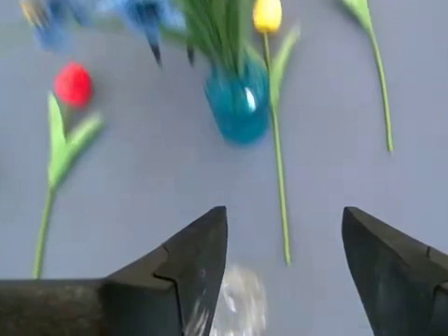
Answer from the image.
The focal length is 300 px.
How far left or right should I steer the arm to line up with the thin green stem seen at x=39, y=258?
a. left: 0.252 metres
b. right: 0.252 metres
a
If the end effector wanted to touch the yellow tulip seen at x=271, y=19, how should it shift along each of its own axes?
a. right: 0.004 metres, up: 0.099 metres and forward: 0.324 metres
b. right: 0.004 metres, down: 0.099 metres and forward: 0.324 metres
a
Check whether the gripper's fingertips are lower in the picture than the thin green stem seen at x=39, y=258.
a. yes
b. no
b
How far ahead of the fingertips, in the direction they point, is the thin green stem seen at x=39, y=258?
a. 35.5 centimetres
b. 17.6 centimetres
b
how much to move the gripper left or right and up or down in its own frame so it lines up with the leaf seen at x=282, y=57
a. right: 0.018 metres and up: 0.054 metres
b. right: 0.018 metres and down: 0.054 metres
a
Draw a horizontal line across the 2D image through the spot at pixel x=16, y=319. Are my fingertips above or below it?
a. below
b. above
b
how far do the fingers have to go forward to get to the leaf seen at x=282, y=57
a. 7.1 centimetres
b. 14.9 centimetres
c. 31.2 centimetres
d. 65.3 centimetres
c
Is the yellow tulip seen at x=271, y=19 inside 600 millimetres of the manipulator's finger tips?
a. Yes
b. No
a
